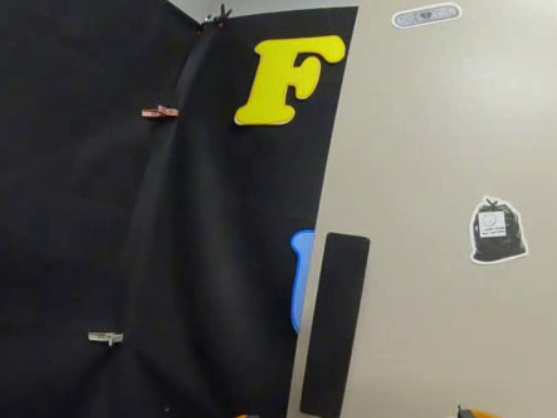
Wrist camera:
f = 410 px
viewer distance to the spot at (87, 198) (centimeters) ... 91.3
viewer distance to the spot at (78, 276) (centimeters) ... 87.1
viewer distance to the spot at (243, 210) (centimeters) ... 95.2
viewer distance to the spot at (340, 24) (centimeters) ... 96.8
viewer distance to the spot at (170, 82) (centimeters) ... 112.0
